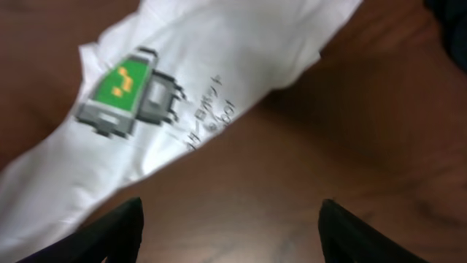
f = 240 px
Q1. Determine whether the dark garment @ column 453, row 35 is within 55 cm of the end-effector fingertips. Write 1 for yes and 0 for no.
A1. 1

Q2. Move the end effector until it points at the white garment @ column 237, row 47 — how far in each direction, sideways and vertical in cm?
A2. Right 0.6 cm; up 4.1 cm

Q3. Along the gripper's forward direction, how far do the fingertips have left to the white garment @ column 237, row 47 in cm?
A3. ~26.5 cm

